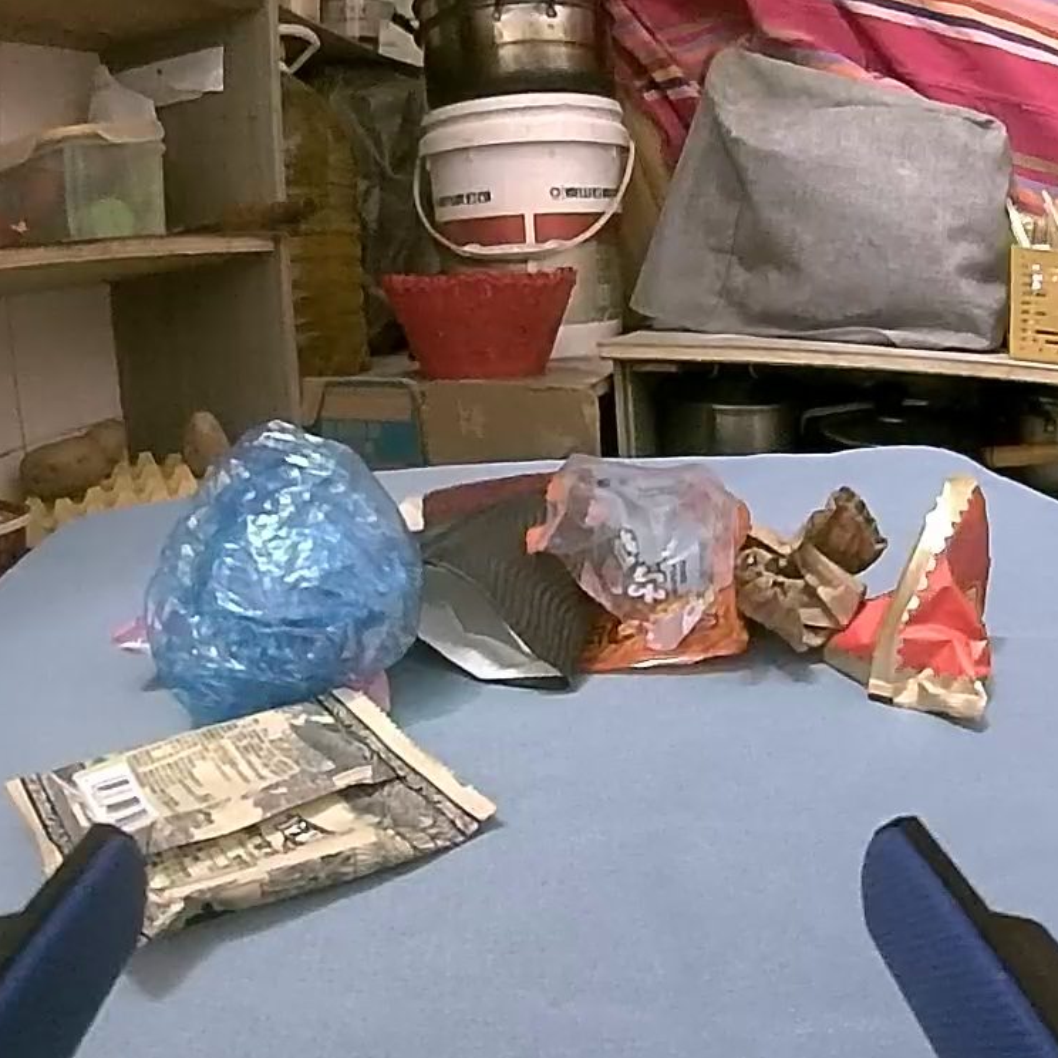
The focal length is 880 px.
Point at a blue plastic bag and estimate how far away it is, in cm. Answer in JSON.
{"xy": [286, 580], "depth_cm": 30.1}
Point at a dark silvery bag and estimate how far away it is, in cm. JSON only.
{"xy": [832, 208], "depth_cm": 91.8}
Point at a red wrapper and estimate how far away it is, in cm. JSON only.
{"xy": [919, 644], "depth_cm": 28.6}
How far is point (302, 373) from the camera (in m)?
1.038
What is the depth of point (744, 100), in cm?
95.5
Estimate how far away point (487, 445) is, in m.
0.922
